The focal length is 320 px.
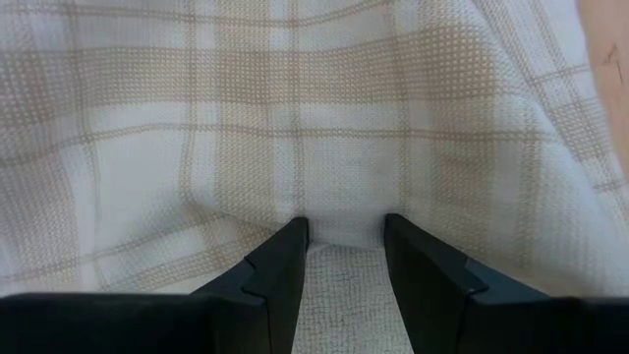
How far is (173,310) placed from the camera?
3.5cm

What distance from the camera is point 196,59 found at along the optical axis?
0.385 feet

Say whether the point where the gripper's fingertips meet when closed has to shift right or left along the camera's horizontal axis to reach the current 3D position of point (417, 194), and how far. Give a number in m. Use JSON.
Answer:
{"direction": "right", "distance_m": 0.026}

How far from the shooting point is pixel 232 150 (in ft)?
0.375

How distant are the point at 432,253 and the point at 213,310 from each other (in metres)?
0.059

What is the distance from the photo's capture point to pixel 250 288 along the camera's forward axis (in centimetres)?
6.1

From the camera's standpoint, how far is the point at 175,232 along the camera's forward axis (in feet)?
0.383

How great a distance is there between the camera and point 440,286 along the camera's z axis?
0.224 ft

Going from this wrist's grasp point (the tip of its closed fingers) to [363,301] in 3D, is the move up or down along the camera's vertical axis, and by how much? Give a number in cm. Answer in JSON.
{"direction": "down", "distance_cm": 2.6}

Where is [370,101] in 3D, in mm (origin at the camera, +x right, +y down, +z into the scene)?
(19, -28, 115)

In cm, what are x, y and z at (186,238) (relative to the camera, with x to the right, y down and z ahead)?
(-4.8, 2.1, 11.7)

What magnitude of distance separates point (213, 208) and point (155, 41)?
0.065 meters

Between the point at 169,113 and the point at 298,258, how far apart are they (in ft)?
0.239

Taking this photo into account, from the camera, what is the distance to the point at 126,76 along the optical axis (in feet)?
0.376

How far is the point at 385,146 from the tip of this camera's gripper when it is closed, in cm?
3.5

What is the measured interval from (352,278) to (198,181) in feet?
0.218

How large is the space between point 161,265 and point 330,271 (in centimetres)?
6.2

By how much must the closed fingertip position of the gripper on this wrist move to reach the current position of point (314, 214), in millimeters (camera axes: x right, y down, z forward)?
(-11, -7, 4)

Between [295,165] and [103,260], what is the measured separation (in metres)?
0.077

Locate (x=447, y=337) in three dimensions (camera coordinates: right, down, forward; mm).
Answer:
(27, 33, 66)

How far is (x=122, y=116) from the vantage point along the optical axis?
0.380 ft

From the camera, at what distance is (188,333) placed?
36 mm
